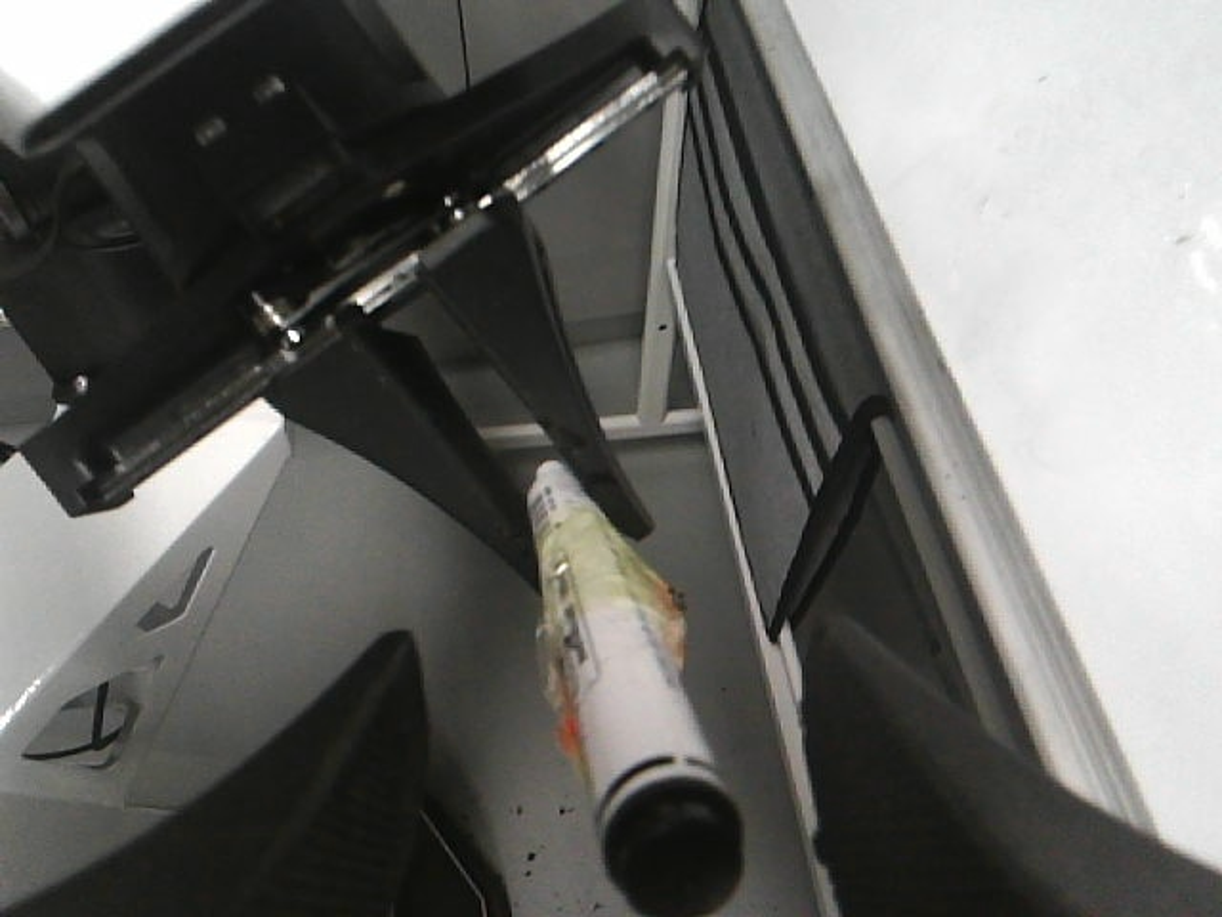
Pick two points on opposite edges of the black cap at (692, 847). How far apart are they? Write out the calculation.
Real span ≈ 1.2 cm
Endpoints: (604, 847), (741, 847)
Span in the image = 741 - 604 = 137 px
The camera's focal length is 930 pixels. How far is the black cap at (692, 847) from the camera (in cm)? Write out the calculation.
Distance from the camera = focal length * real span / span in the image = 930 * 1.2 / 137 = 8.1 cm
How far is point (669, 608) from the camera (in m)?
0.124
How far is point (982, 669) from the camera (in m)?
0.285
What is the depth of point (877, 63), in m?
0.382
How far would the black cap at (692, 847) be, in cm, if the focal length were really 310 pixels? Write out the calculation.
Distance from the camera = focal length * real span / span in the image = 310 * 1.2 / 137 = 2.7 cm
